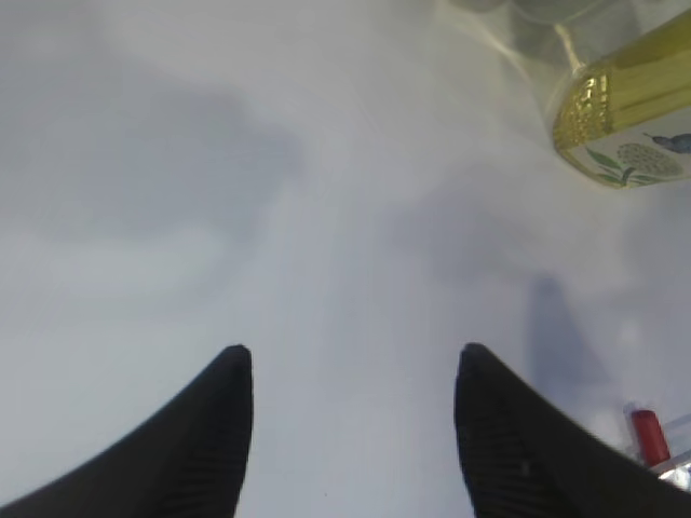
Quick one: the surface at x=92, y=241 or the surface at x=650, y=242, which is farther out from the camera? Reply in plain English.
Answer: My answer is the surface at x=650, y=242.
what is distance of the surface at x=364, y=372 to the camera
Answer in centimeters. Round it. Reply in plain English.
Answer: 26 cm, roughly.
Which is farther out, the surface at x=678, y=39 or the surface at x=395, y=270? Reply in plain English.
Answer: I'd go with the surface at x=395, y=270.
Would you say the surface at x=347, y=282 sits under 10 cm away from the camera?
Answer: No
Let me know the depth of the surface at x=189, y=271. Answer in centimeters. Round it. Reply in plain English.
Answer: About 25 cm from the camera.
